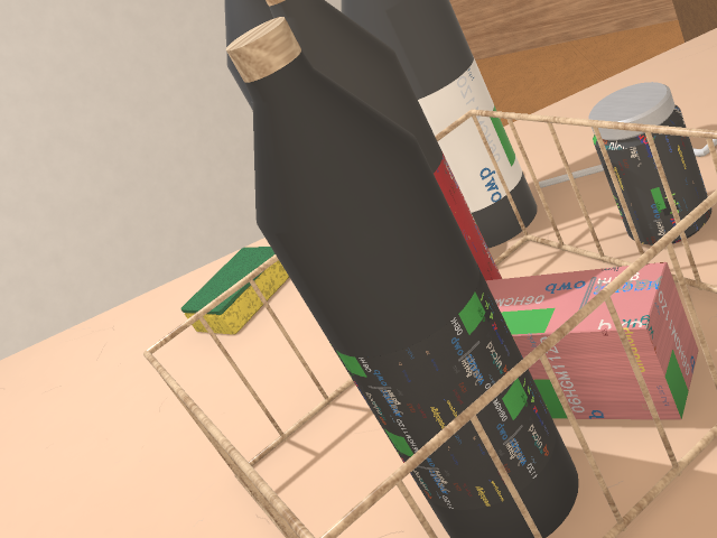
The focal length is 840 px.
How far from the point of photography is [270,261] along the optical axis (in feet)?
2.05

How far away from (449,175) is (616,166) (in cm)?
13.3

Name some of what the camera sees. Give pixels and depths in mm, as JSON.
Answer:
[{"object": "box", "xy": [597, 343], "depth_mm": 489}, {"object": "sponge", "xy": [243, 299], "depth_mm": 860}, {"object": "jar", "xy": [641, 163], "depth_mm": 604}, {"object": "bottle", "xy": [398, 291], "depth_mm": 393}]

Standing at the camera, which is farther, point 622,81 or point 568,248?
point 622,81

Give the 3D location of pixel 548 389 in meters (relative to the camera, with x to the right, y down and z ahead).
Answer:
(0.120, 0.076, 0.532)

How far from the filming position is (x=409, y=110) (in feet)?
1.78

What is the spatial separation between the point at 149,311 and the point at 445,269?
67.6cm

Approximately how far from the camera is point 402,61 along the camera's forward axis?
67.8cm

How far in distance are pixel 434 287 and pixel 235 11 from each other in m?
0.43

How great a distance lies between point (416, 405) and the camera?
1.397 feet

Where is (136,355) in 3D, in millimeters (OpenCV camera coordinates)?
(-244, 95, 924)

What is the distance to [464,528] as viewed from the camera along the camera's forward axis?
477 mm

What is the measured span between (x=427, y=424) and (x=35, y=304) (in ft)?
8.52

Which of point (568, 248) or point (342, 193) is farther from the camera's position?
point (568, 248)

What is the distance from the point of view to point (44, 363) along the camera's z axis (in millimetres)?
1028

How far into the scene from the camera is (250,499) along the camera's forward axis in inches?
24.66

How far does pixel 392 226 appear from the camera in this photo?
38.1 centimetres
